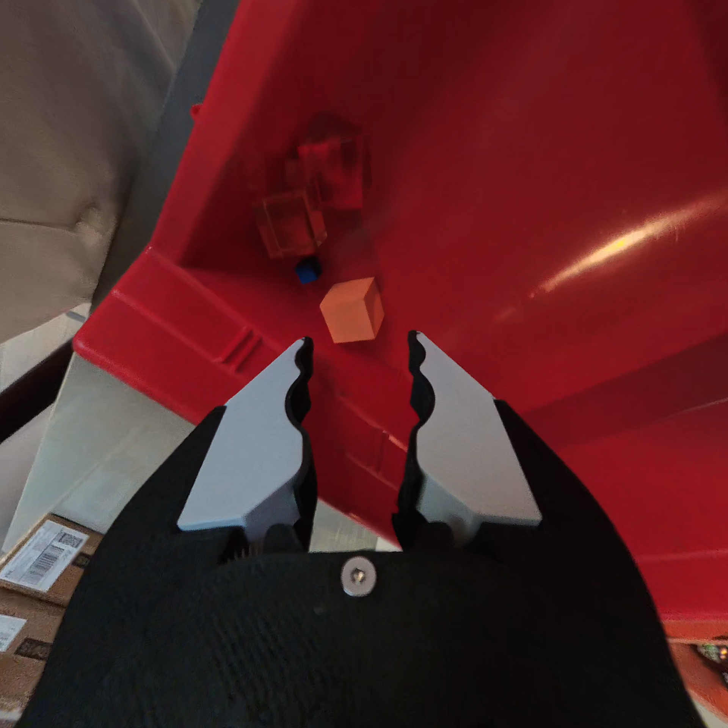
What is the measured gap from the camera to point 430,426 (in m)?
0.084

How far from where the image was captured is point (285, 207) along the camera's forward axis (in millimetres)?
136

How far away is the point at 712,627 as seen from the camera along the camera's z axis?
161 millimetres

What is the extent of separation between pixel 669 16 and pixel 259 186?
0.502 feet

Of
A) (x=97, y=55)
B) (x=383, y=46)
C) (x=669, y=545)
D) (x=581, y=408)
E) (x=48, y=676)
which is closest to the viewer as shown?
(x=48, y=676)

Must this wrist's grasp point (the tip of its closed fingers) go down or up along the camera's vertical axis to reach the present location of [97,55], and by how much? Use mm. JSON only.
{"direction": "up", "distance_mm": 131}

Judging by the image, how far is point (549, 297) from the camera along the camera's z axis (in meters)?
0.162

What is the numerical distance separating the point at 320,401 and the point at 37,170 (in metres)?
0.171

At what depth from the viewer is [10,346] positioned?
2133 mm

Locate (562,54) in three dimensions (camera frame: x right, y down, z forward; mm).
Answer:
(70, -109, 107)

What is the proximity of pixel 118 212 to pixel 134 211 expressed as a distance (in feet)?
0.055

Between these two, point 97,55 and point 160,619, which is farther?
point 97,55

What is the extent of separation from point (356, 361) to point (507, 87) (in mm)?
140

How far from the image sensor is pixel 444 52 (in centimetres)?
11.3

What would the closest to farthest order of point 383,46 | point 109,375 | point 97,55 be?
1. point 383,46
2. point 97,55
3. point 109,375

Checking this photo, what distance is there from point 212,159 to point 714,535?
11.12 inches

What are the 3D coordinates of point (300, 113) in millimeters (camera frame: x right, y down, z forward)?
(-25, -97, 119)

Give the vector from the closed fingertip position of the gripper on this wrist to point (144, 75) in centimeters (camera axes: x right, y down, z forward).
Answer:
(-11.2, -13.6, 0.4)

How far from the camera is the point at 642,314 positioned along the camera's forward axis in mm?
158

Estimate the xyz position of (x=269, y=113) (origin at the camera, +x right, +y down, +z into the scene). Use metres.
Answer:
(-0.032, -0.084, 0.102)

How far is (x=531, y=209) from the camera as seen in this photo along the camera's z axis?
0.139 m

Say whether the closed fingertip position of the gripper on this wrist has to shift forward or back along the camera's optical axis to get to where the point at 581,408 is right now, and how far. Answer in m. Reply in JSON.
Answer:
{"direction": "forward", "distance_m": 0.051}

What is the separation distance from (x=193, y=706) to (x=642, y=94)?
199 millimetres

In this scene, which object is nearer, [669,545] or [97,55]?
[97,55]

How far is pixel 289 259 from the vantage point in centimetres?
17.7

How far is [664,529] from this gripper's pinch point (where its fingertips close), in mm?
198

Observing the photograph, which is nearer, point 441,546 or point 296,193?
point 441,546
